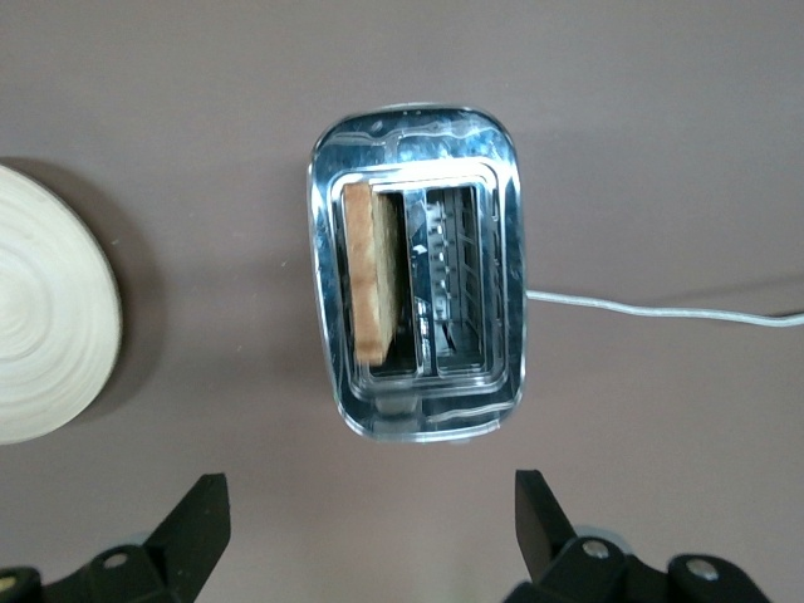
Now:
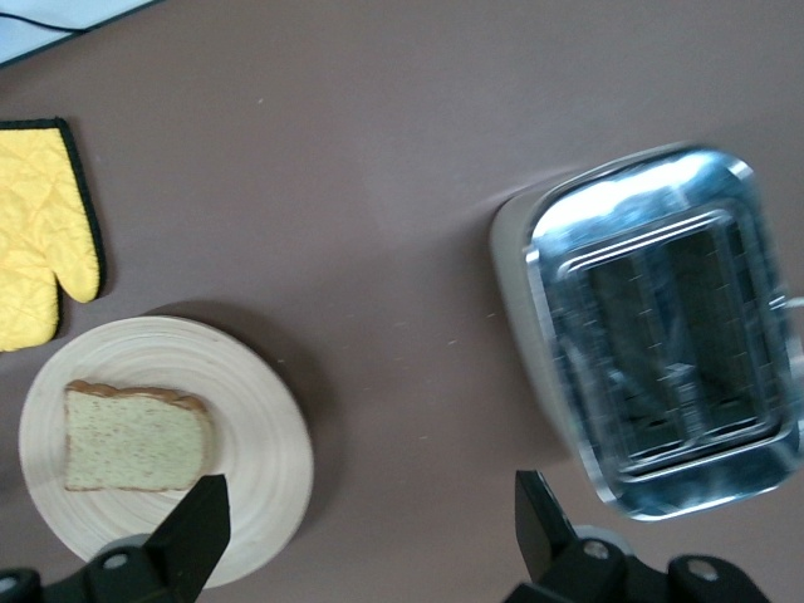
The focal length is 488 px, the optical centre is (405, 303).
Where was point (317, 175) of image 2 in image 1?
[187, 68]
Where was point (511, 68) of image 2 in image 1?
[392, 20]
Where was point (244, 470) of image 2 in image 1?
[54, 336]
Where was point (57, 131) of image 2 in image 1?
out of view
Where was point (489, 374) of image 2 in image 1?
[311, 303]
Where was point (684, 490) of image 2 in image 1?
[407, 417]
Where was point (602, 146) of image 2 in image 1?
hidden
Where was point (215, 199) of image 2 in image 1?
[79, 62]
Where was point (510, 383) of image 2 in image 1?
hidden
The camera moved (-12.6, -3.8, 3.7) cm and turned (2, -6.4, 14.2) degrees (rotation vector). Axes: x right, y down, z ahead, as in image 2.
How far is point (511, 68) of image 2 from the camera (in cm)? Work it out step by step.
Same point in image 1: (392, 20)
Lens distortion: small
Without the rotation = (392, 20) rotated by (-2, 6.4, -14.2) degrees = (380, 48)
Parallax in x = 380 − 511 = -131 px
Pixels from centre = 380 − 405 = -25 px
Depth = (focal length × move right − pixels from centre × move ahead) / parallax = (488 × (-12.6) − (-25) × 3.7) / (-131) = (-6148.8 − (-92.5)) / (-131) = -6056.3 / (-131) = 46.2 cm
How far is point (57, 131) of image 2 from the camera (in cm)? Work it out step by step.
Same point in image 1: out of view, so can't triangulate
Depth ≈ 46.6 cm
